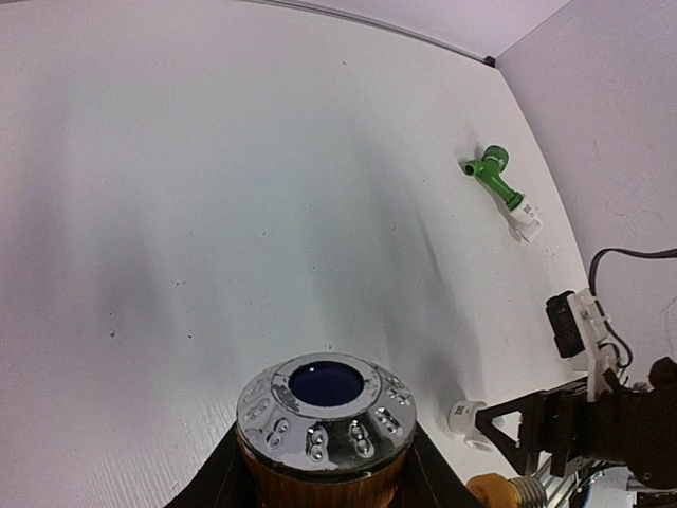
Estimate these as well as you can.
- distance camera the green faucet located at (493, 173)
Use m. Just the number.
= 0.463
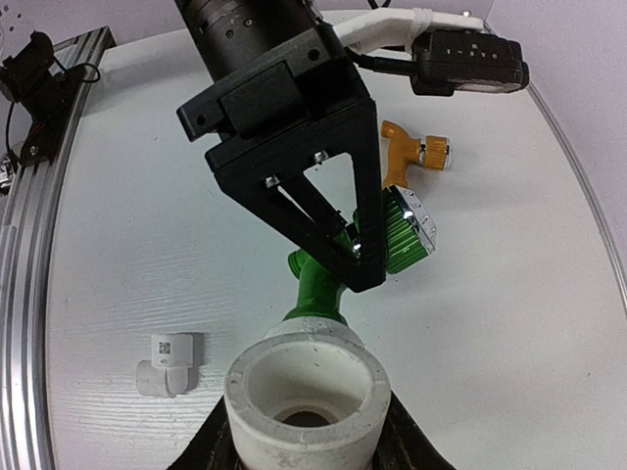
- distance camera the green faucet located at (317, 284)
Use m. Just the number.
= 0.148
